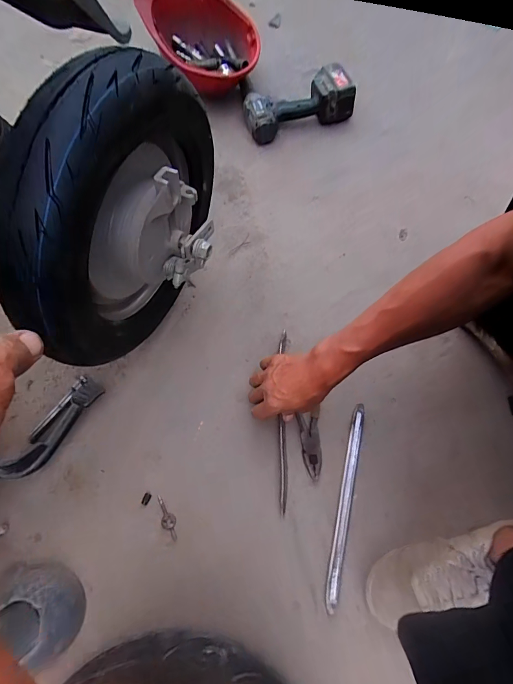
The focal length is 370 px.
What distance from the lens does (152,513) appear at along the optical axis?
1.828 feet

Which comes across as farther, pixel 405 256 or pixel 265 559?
pixel 405 256

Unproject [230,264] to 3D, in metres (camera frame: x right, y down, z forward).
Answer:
(-0.052, -0.154, 0.740)

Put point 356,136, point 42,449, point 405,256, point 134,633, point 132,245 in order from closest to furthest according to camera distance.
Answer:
point 132,245, point 134,633, point 42,449, point 405,256, point 356,136

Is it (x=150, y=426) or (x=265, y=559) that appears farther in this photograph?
(x=150, y=426)

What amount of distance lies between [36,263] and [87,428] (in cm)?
37.1

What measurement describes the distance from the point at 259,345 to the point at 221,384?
98mm

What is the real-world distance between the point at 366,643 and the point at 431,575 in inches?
4.99

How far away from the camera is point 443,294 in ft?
1.383

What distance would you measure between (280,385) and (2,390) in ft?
1.268

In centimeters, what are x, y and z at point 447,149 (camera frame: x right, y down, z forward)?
(39.0, -39.3, 75.8)

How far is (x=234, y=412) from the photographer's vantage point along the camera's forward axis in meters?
0.616

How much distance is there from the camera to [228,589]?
507 mm

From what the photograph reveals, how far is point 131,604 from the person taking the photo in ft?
1.659

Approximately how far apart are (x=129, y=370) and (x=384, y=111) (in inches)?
31.47

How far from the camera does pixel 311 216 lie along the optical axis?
0.769 metres

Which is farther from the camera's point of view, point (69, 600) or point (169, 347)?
point (169, 347)

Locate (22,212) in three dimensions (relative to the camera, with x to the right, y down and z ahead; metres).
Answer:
(-0.196, -0.108, 0.311)

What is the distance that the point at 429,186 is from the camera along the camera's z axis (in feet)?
2.541

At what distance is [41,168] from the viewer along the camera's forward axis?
30.8 centimetres

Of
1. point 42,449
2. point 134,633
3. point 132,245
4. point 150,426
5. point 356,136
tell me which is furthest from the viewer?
point 356,136

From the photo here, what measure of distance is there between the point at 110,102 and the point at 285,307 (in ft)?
1.462

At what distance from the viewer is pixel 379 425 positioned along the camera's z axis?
1.956 ft
